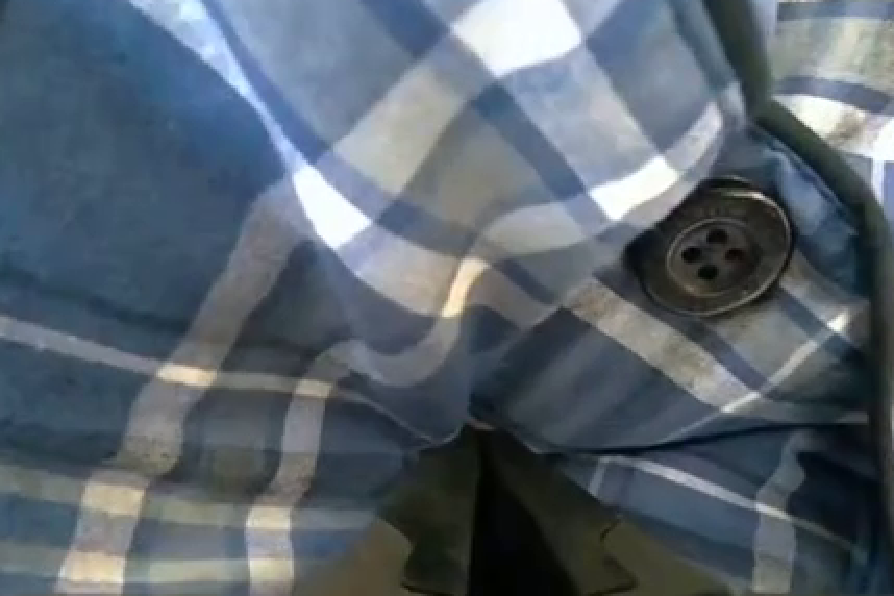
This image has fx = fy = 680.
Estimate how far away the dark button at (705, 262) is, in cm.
9.7
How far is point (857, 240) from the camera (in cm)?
10.3
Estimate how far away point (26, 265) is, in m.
0.07
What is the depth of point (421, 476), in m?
0.09
